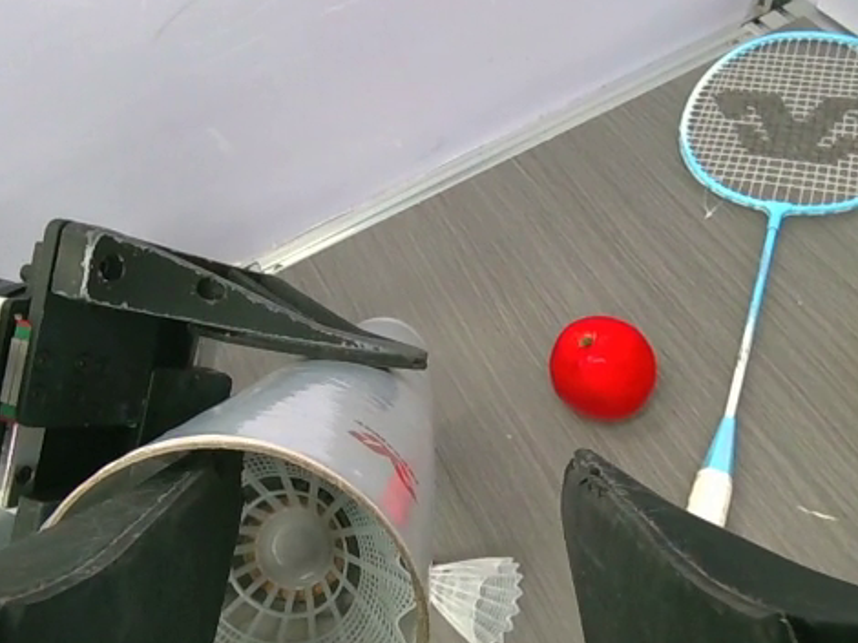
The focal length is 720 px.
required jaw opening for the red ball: 7.5 cm
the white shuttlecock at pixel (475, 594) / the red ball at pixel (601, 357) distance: 18.5 cm
